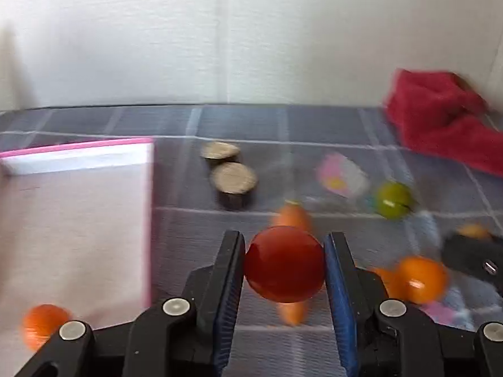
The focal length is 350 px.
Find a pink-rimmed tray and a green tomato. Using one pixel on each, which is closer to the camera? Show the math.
Pink-rimmed tray: pixel (54, 223), depth ≈ 25.3 cm
Green tomato: pixel (393, 200), depth ≈ 27.9 cm
Depths: 25.3 < 27.9
Closer to the camera: pink-rimmed tray
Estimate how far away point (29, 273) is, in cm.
20.9
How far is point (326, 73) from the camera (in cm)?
42.9
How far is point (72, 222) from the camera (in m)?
0.258
